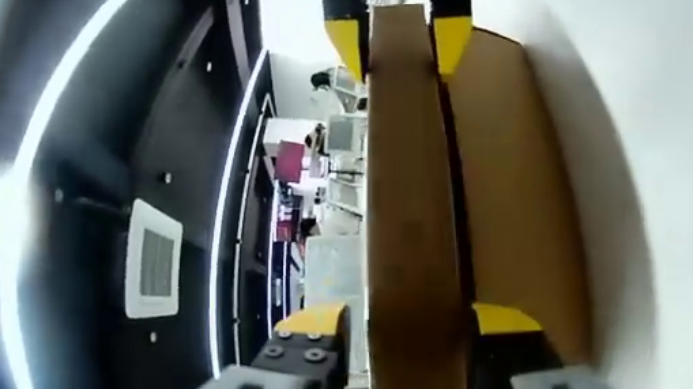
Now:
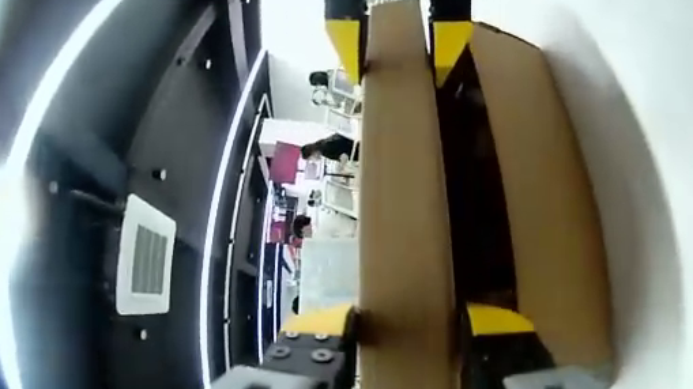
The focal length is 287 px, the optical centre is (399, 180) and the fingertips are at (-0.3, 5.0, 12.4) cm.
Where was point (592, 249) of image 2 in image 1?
[568, 248]
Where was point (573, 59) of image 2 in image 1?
[552, 55]
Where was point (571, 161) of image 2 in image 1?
[550, 160]
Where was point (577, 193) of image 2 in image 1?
[555, 191]
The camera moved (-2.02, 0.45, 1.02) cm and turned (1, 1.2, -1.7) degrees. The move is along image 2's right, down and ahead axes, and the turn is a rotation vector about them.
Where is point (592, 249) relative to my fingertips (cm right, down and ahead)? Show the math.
In image 1: (568, 248)
Lens distortion: too large to triangulate
Depth ≈ 15.4 cm
Right of the camera ≈ 12.8 cm
Down from the camera ≈ 4.6 cm
From the fingertips = (right, down, depth) - fingertips = (12.8, 4.6, 15.4) - (-0.3, 5.0, 12.4) = (13.1, -0.4, 3.0) cm
Between the fingers? no
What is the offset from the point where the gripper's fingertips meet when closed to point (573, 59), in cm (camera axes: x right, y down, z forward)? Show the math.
In image 1: (552, 55)
Lens distortion: too large to triangulate
Depth ≈ 19.1 cm
Right of the camera ≈ 14.5 cm
Down from the camera ≈ -10.1 cm
From the fingertips = (right, down, depth) - fingertips = (14.5, -10.1, 19.1) - (-0.3, 5.0, 12.4) = (14.8, -15.1, 6.7) cm
Between the fingers? no
